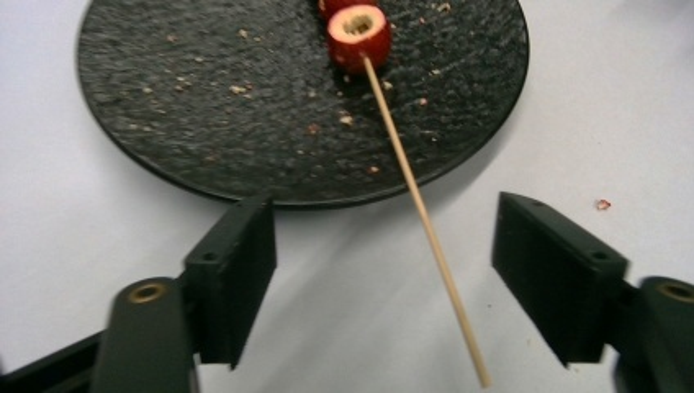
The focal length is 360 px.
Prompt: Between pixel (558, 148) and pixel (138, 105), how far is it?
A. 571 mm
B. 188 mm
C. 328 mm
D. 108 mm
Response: B

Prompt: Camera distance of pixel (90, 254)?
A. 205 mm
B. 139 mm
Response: B

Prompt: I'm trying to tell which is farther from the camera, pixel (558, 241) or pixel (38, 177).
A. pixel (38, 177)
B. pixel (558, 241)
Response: A

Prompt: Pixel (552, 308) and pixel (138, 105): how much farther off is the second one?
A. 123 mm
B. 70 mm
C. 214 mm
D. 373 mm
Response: B

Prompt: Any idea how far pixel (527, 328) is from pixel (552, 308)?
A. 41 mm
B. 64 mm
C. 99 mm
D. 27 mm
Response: B

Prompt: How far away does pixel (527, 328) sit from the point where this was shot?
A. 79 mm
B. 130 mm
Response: B

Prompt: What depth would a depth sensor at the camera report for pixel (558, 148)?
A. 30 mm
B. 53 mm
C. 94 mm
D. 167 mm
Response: D

